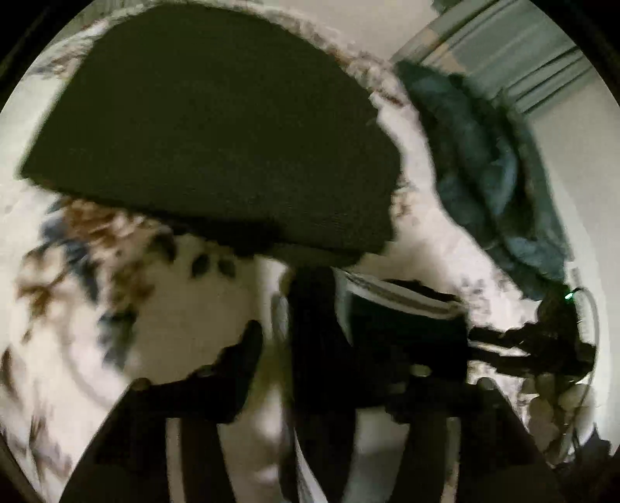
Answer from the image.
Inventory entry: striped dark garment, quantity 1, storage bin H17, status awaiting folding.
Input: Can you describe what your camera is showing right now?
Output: I see my dark gripper jaws by a dark striped cloth on a pale floral sheet, with a large flat dark cloth beyond it, a crumpled teal cloth to the right and another dark gripper-like device with a small green light at the right edge.
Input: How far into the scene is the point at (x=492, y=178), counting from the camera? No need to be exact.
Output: Close to 33 cm.
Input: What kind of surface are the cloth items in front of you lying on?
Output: A pale, flower-patterned sheet
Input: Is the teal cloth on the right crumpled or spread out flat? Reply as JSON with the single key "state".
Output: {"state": "crumpled"}
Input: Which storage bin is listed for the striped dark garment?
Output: Bin H17
